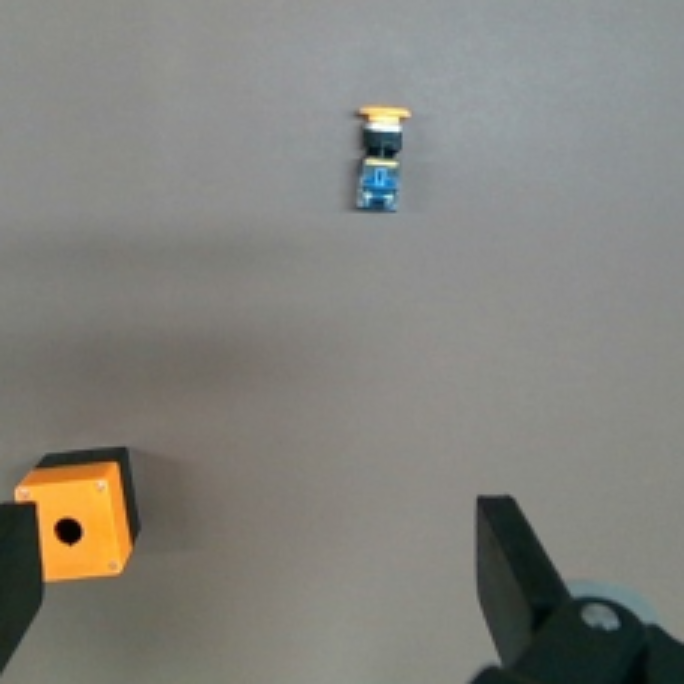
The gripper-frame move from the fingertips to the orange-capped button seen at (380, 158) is 68mm right, 77mm up and 393mm forward.
